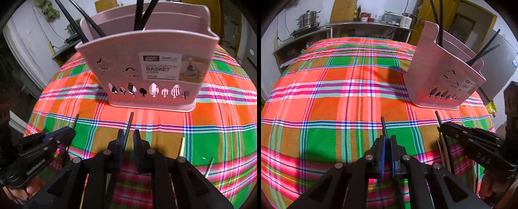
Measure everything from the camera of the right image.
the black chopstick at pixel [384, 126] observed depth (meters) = 0.134
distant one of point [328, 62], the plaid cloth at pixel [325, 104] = point [328, 62]
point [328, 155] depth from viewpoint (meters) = 0.095
